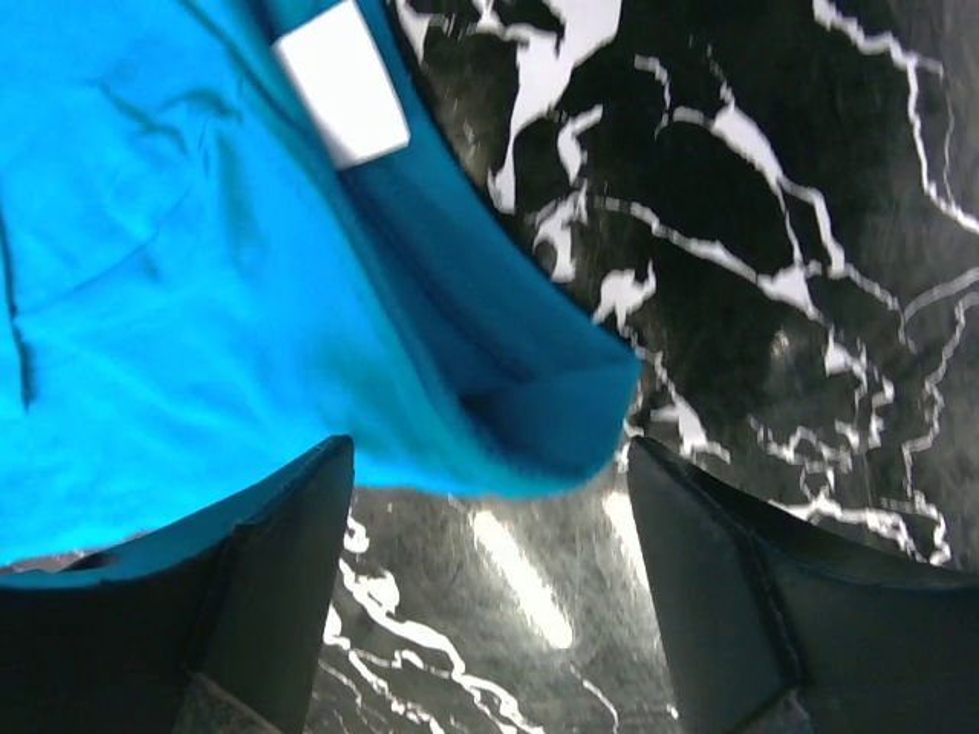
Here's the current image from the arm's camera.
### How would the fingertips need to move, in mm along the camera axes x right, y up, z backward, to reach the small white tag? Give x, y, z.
(-30, 80, 33)

